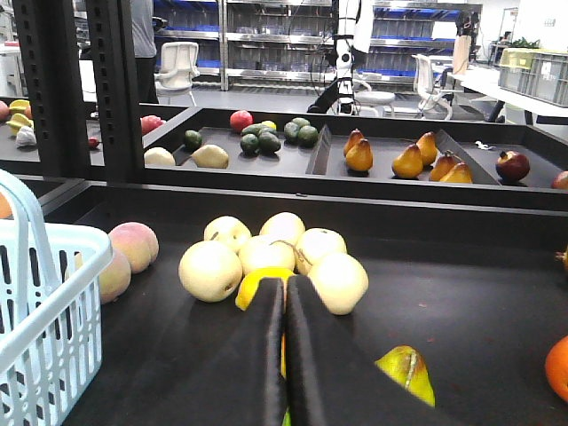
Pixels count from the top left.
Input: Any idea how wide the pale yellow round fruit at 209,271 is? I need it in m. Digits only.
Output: 0.08
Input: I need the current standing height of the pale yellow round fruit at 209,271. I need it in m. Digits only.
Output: 0.08
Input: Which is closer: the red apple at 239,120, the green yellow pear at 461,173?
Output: green yellow pear
